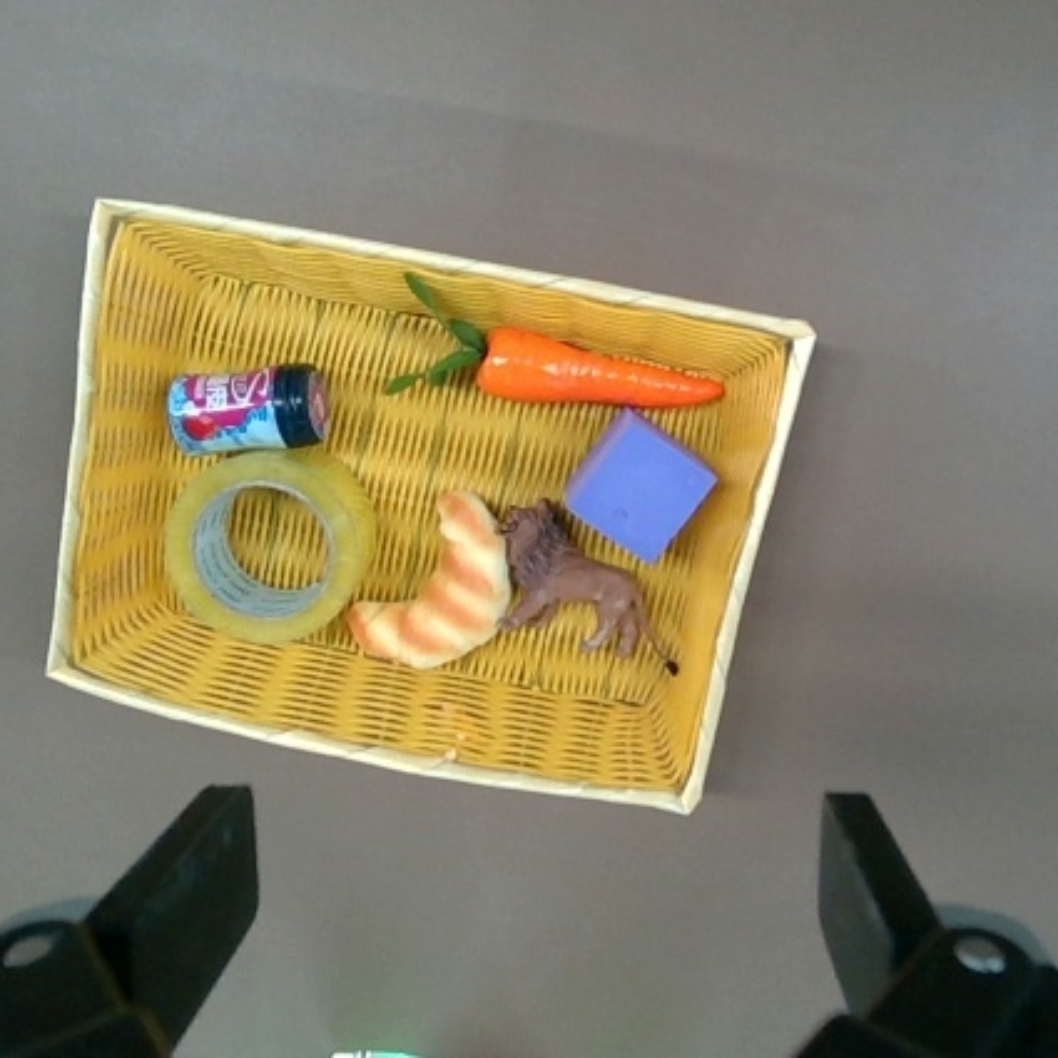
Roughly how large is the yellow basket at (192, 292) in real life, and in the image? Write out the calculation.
Actual size ≈ 38.2 cm
Edge pixels: (71, 449), (747, 571)
Size in pixels = √((747 - 71)² + (571 - 449)²) = 687 px
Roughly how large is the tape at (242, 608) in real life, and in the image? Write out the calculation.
Actual size ≈ 11.6 cm
Edge pixels: (165, 547), (372, 547)
Size in pixels = 372 - 165 = 207 px
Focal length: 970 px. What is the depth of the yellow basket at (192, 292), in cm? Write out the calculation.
Depth = focal length × actual size / size in pixels = 970 × 38.2 / 687 = 53.9 cm
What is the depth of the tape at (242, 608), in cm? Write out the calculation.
Depth = focal length × actual size / size in pixels = 970 × 11.6 / 207 = 54.4 cm
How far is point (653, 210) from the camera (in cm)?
57.1
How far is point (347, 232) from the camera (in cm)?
57.3
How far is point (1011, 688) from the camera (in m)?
0.618
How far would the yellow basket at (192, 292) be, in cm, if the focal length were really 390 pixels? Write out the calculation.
Depth = focal length × actual size / size in pixels = 390 × 38.2 / 687 = 21.7 cm
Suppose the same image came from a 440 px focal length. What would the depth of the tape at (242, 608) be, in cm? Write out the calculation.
Depth = focal length × actual size / size in pixels = 440 × 11.6 / 207 = 24.7 cm
